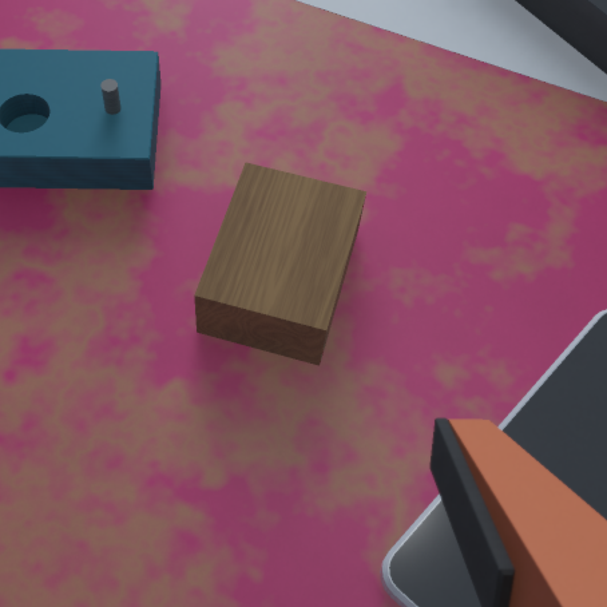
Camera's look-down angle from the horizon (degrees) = 59
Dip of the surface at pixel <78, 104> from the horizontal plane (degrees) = 0
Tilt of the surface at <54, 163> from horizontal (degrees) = 88
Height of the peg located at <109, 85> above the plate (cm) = 1.3
